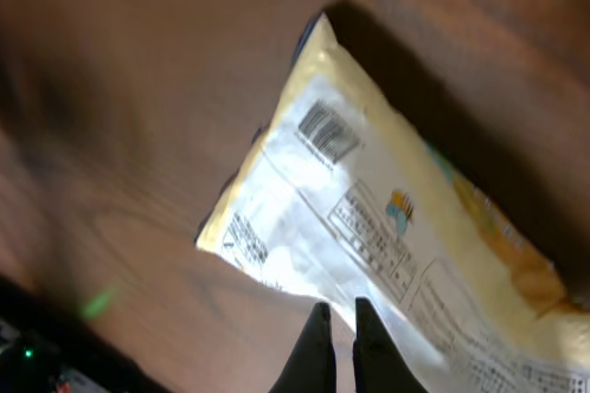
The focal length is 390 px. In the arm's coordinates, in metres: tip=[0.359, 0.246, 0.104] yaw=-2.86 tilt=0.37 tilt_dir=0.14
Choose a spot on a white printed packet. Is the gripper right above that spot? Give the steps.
White printed packet: at (351, 218)
Where the gripper would land: (381, 247)
Error right in the picture ≈ -0.012 m
Error up in the picture ≈ 0.010 m
Picture right, in the arm's axes = (cos(yaw), sin(yaw)) = (cos(-2.86), sin(-2.86)) = (-0.961, -0.278)
Picture up, in the arm's axes = (-sin(yaw), cos(yaw)) = (0.278, -0.961)
Move = error right × picture right + error up × picture up = -0.012 × (-0.961, -0.278) + 0.010 × (0.278, -0.961) = (0.014, -0.006) m
New position = tip + move = (0.359, 0.246) + (0.014, -0.006) = (0.373, 0.240) m
Length of the move = √(0.014² + (-0.006)²) = 0.015 m
Lined up (within 0.02 m)? 0.015 < 0.02, so yes
